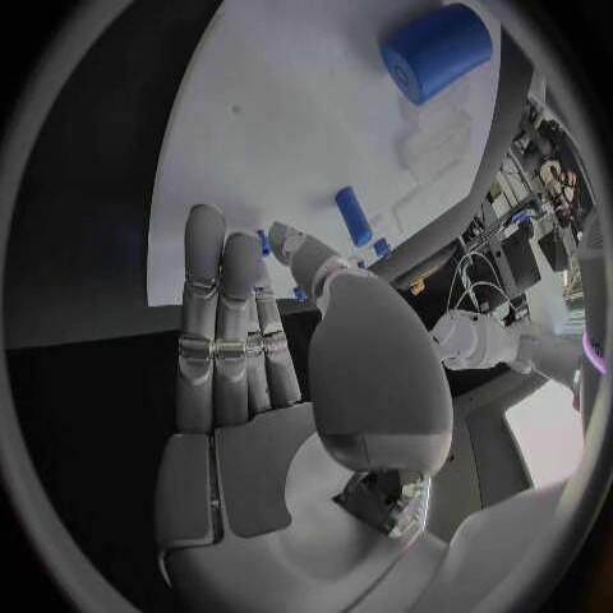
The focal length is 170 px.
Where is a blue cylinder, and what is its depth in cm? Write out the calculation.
Location: (356, 222)
Opposite edges: (342, 190), (365, 243)
Apparent size = sqrt((365 - 342)^2 + (243 - 190)^2) = 58 px
Real size ≈ 3.9 cm
Depth = focal length * real size / apparent size = 170 * 3.9 / 58 = 11.4 cm
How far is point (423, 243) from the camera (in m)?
0.406
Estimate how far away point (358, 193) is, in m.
0.149
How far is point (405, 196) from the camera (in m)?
0.179
